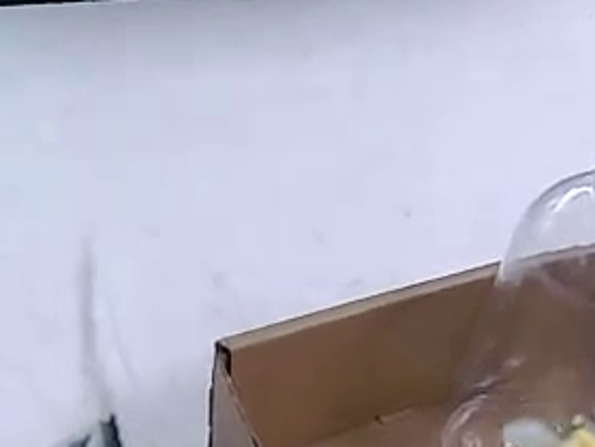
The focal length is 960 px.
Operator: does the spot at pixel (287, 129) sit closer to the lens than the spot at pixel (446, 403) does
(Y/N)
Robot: N
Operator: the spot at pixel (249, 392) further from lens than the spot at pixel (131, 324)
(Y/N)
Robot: N
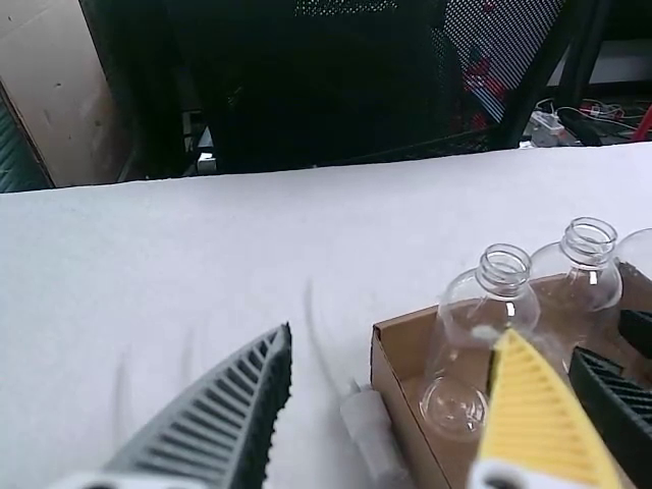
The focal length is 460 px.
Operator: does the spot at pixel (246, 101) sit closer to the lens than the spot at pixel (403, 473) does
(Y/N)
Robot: N
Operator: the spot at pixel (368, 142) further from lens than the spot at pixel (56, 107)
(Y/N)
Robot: N
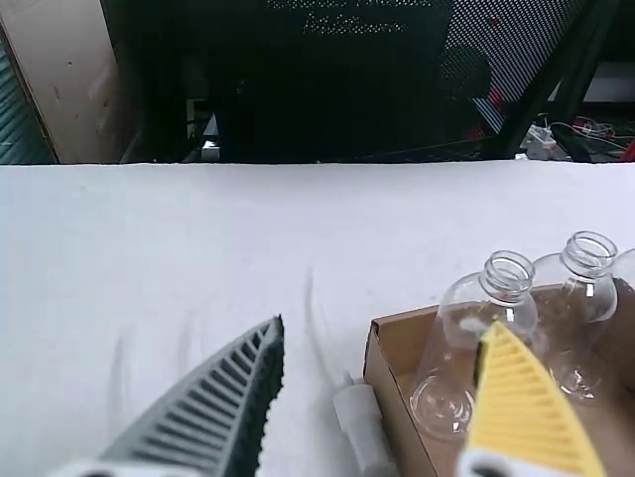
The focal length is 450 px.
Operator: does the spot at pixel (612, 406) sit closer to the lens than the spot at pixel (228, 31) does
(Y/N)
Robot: Y
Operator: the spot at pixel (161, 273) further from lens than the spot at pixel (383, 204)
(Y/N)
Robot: N
